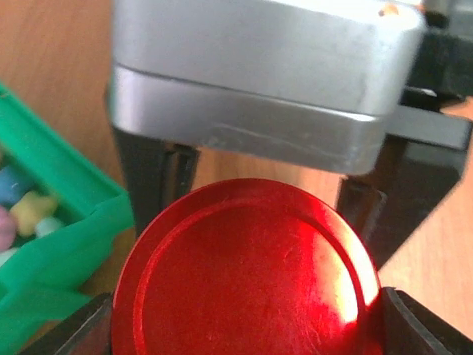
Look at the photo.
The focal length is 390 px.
- the green tray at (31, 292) left/right of gripper: left
- up-down alignment to the red lid, tool frame (centimetres; positive means up): +0.8
- the green tray approach depth from fingertips (centimetres): 3.5
